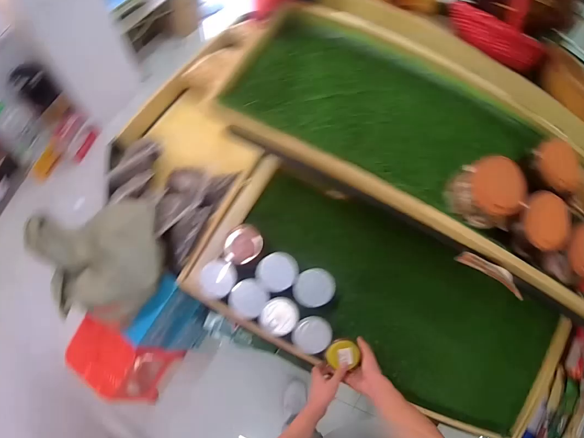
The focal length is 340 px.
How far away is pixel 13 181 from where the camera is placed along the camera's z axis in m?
1.492

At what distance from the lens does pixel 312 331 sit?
0.744 meters

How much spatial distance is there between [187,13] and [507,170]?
2372 mm

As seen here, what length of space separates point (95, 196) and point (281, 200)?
4.085ft

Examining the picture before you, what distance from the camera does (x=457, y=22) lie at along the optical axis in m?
0.622

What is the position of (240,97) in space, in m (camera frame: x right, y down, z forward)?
(-0.102, -0.242, 0.635)

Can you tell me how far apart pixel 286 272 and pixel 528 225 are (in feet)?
1.843

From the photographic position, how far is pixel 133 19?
1586 millimetres

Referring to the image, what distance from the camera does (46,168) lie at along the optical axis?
61.13 inches

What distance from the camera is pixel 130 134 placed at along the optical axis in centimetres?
112.1

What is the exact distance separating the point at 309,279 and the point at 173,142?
2.378 ft

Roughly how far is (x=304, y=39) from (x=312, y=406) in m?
0.756

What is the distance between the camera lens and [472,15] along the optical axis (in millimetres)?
574

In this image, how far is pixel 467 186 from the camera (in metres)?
0.498

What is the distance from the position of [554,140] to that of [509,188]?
0.215m

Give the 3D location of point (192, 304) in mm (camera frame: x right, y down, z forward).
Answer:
(-312, 272, 1007)

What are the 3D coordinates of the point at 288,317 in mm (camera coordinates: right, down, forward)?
(-7, 232, 774)

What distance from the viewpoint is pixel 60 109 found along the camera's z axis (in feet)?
4.871
